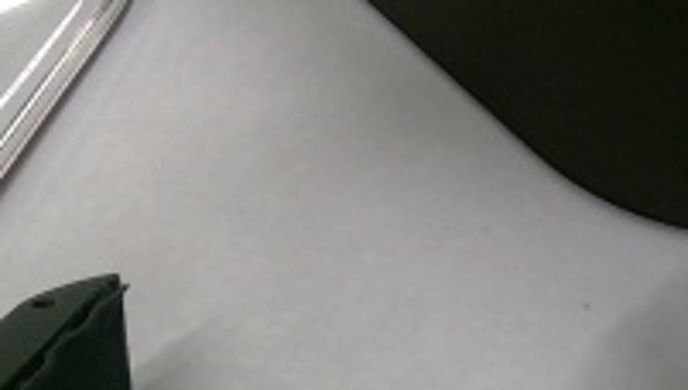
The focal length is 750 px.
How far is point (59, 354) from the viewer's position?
7.2cm

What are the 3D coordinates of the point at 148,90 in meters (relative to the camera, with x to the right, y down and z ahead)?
(-0.034, -0.018, 0.135)

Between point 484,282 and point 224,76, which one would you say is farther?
point 224,76

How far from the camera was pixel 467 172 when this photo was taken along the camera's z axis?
0.123 meters

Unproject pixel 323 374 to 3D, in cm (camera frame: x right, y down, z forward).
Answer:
(-0.3, 2.6, 10.4)

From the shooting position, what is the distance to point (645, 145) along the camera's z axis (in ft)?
0.336

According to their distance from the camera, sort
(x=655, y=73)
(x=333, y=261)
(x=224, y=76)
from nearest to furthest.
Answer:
(x=655, y=73), (x=333, y=261), (x=224, y=76)

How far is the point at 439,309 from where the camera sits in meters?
0.109

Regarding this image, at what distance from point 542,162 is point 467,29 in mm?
25

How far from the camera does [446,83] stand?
0.436ft

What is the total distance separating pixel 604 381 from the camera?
10.2 cm

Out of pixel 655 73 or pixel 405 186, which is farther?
pixel 405 186

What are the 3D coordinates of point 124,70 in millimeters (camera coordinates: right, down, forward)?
(-39, -22, 138)

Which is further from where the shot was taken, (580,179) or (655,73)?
(580,179)

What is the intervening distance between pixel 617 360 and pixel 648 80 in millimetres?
39

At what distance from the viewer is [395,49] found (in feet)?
0.453

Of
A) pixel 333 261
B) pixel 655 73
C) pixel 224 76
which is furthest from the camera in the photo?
pixel 224 76

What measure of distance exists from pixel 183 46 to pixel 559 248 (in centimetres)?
7.7

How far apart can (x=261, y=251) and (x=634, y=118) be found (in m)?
0.057

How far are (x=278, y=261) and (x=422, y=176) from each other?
2.8 cm

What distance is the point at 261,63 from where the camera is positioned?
0.451 ft

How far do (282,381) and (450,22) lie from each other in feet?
0.207

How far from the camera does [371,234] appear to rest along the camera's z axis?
4.59 inches
